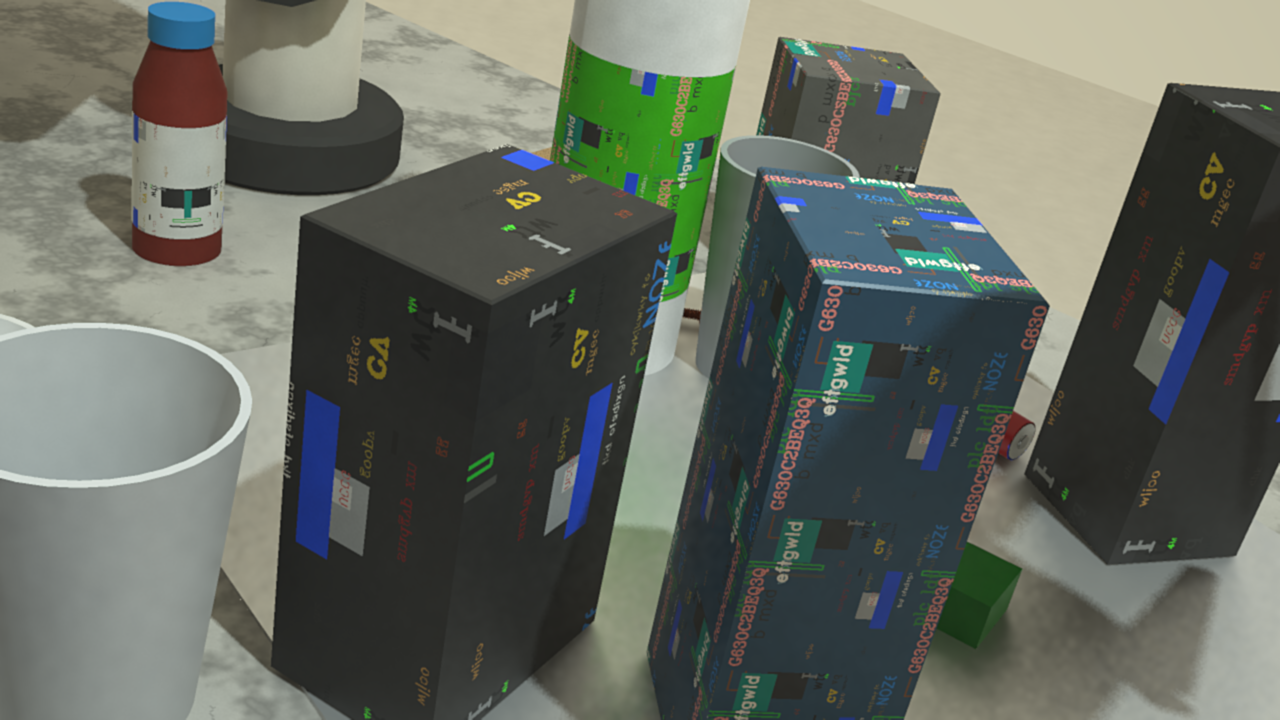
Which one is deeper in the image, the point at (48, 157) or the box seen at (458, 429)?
the point at (48, 157)
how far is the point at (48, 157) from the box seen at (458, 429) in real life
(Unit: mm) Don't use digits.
five hundred four millimetres
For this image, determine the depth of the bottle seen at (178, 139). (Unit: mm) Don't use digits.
six hundred sixty-two millimetres
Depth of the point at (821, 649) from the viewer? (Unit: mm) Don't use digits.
four hundred eight millimetres
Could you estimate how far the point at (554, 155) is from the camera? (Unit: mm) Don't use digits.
six hundred forty-three millimetres
